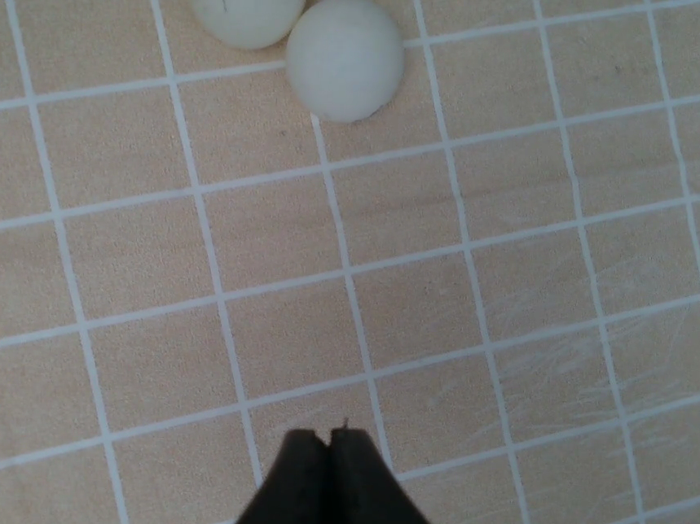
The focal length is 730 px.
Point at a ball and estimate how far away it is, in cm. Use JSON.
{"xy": [345, 51], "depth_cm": 23.3}
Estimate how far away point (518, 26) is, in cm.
28.2
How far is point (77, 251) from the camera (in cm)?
25.0
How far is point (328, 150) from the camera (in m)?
0.267
